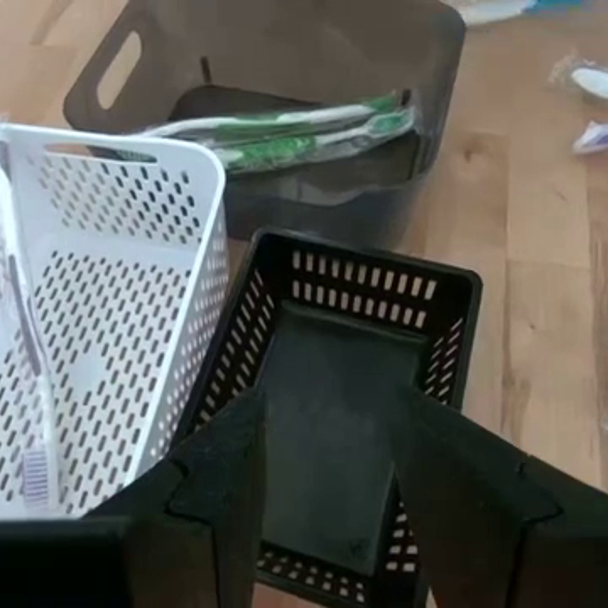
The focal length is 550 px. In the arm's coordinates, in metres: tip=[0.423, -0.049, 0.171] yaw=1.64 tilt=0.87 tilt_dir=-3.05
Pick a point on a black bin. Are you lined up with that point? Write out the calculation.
Black bin: at (347, 372)
Where the gripper would land if lowered vertically: (309, 529)
Offset right in the image ≈ 0.022 m
Offset up in the image ≈ 0.078 m
Image right, in the arm's axes = (cos(yaw), sin(yaw)) = (cos(1.64), sin(1.64)) = (-0.069, 0.998)
Image up, in the arm's axes = (-sin(yaw), cos(yaw)) = (-0.998, -0.069)
Move = offset right × image right + offset up × image up = 0.022 × (-0.069, 0.998) + 0.078 × (-0.998, -0.069) = (-0.079, 0.017) m
Target = tip + move = (0.423, -0.049) + (-0.079, 0.017) = (0.344, -0.032) m
Distance to move = √((-0.079)² + 0.017²) = 0.081 m
Lined up (within 0.02 m)? 0.081 ≥ 0.02, so no
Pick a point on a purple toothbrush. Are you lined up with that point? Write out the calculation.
Purple toothbrush: at (27, 338)
Where the gripper would land if lowered vertically: (309, 529)
Offset right in the image ≈ -0.137 m
Offset up in the image ≈ 0.084 m
Image right, in the arm's axes = (cos(yaw), sin(yaw)) = (cos(1.64), sin(1.64)) = (-0.069, 0.998)
Image up, in the arm's axes = (-sin(yaw), cos(yaw)) = (-0.998, -0.069)
Move = offset right × image right + offset up × image up = -0.137 × (-0.069, 0.998) + 0.084 × (-0.998, -0.069) = (-0.074, -0.143) m
Target = tip + move = (0.423, -0.049) + (-0.074, -0.143) = (0.349, -0.192) m
Distance to move = √((-0.074)² + (-0.143)²) = 0.161 m
Lined up (within 0.02 m)? 0.161 ≥ 0.02, so no
